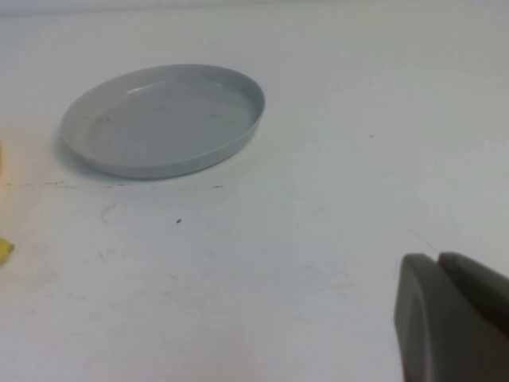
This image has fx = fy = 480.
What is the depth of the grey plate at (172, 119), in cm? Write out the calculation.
Actual size ≈ 17.8 cm
Edge pixels: (63, 138), (264, 105)
Apparent size = √((264 - 63)² + (138 - 105)²) = 204 px
Depth = focal length × actual size / apparent size = 480 × 17.8 / 204 = 41.9 cm
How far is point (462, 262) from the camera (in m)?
0.110
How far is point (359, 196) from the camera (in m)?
0.354
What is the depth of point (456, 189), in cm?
35.5
